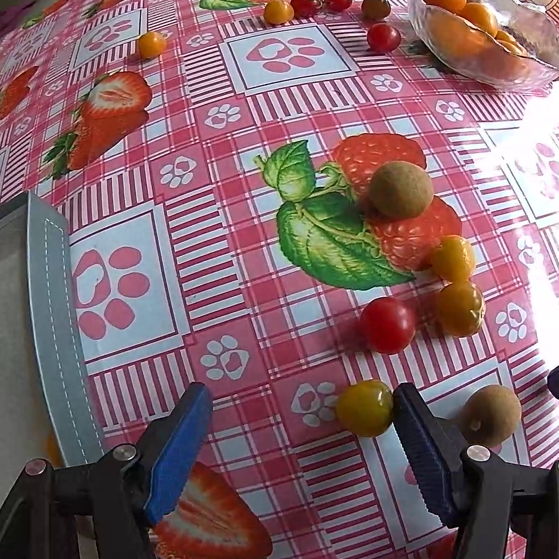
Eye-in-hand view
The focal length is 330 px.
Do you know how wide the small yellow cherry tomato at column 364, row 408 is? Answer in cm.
2.1 cm
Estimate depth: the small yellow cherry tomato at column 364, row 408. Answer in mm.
109 mm
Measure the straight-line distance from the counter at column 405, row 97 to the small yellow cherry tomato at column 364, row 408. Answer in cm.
16.8 cm
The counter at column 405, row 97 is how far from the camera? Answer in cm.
15.7 cm
